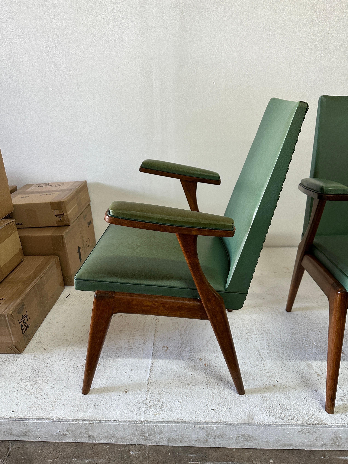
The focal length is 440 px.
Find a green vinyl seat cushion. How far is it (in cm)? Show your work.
Location: (152, 266)
Edges: (86, 260), (228, 271)
Span in pixels = √((228 − 86)² + (271 − 260)²) = 142 px
True span ≈ 40.4 cm
Depth = focal length × true span ÷ span in pixels = 440 × 40.4 ÷ 142 = 125.2 cm
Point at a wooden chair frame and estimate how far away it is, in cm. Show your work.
Location: (167, 304)
Edges: (86, 393), (219, 181)
Span in pixels = √((219 − 86)² + (393 − 181)²) = 250 px
True span ≈ 70.0 cm
Depth = focal length × true span ÷ span in pixels = 440 × 70.0 ÷ 250 = 123.2 cm
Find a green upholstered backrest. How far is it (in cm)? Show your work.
Location: (261, 187)
Edges: (230, 290), (286, 101)
Span in pixels = √((286 − 230)² + (290 − 101)²) = 197 px
True span ≈ 53.3 cm
Depth = focal length × true span ÷ span in pixels = 440 × 53.3 ÷ 197 = 119.0 cm
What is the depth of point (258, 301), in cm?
176.4
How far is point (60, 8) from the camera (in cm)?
185.3
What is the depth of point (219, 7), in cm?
183.5
